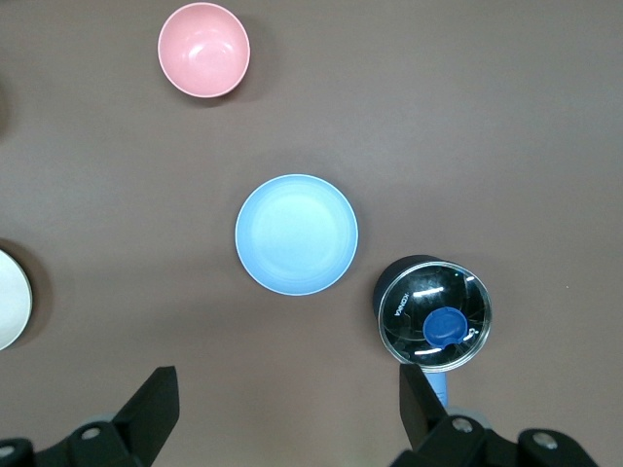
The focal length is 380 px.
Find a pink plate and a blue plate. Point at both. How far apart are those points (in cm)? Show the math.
Pink plate: at (204, 51), depth ≈ 59.4 cm
Blue plate: at (297, 233), depth ≈ 63.5 cm
Difference in the image plane ≈ 32.5 cm
Depth difference = 63.5 - 59.4 = 4.1 cm
Distance = sqrt(difference in the image plane^2 + depth difference^2) = sqrt(32.5^2 + 4.1^2) = 32.8 cm
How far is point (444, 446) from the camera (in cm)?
9.5
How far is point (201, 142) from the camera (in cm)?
62.0
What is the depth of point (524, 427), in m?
0.674
